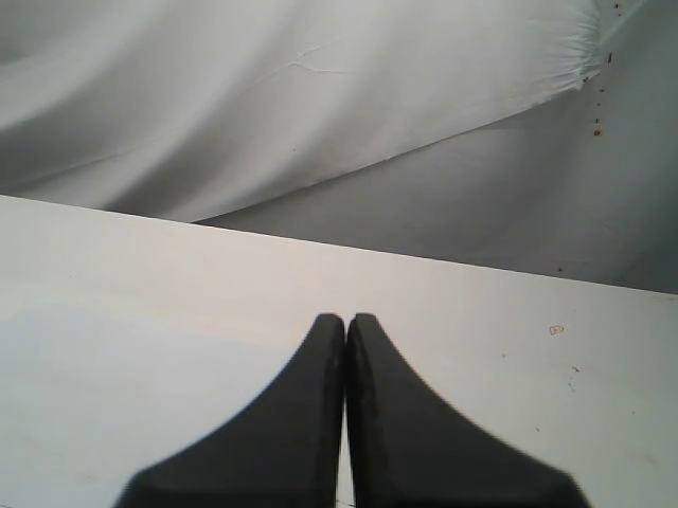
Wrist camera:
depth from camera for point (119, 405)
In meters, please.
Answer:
0.436 meters.
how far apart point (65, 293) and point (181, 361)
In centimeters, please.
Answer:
21.4 centimeters.
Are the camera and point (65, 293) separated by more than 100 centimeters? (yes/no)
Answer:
No.
